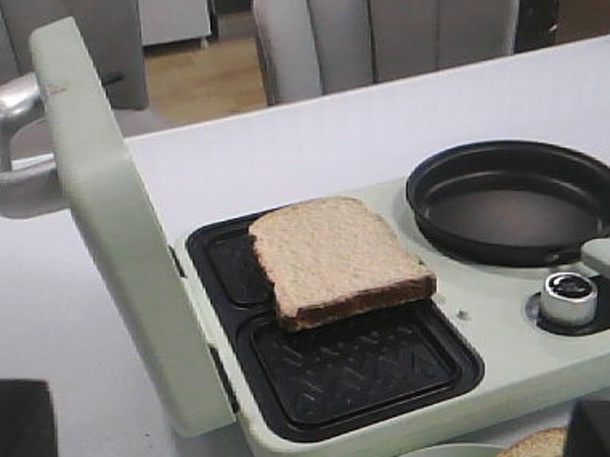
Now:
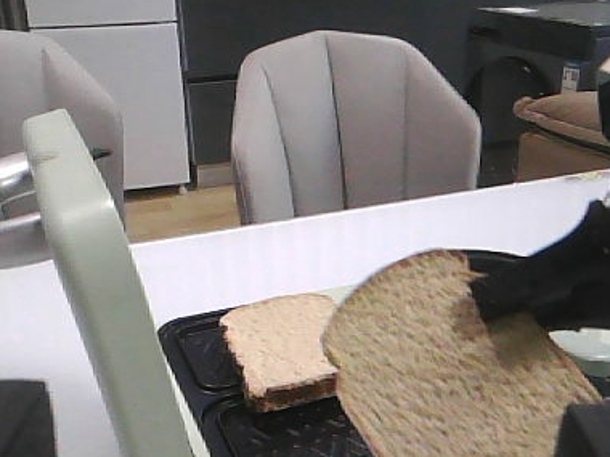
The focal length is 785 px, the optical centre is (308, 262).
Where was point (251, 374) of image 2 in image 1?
[282, 292]
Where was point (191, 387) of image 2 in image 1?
[223, 302]
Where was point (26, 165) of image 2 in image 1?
[37, 91]
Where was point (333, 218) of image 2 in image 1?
[362, 95]
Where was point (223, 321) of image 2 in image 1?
[252, 230]
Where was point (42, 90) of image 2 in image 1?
out of view
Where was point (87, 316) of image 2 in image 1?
[111, 275]
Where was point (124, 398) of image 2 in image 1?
[155, 350]
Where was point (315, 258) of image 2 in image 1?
[344, 142]
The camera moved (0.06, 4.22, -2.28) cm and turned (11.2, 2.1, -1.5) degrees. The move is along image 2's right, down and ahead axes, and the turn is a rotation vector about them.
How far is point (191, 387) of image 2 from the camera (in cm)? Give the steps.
Match in image 1: (223, 302)
Lens distortion: small
Corrected for the turn = (223, 302) rotated by (-11.2, -2.1, 1.5) degrees = (188, 457)
Shift in y = 457 − 387 = 70 px
Pixels from centre = 457 − 262 = 195 px
Depth = (focal length × move down − pixels from centre × move ahead) ÷ shift = (785 × 4.22 − 195 × (-2.28)) ÷ 70 = (3312.7 − (-444.6)) ÷ 70 = 3757.3 ÷ 70 = 53.7 cm
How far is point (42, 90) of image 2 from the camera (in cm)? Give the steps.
Match in image 1: out of view, so can't triangulate
Depth ≈ 167.0 cm
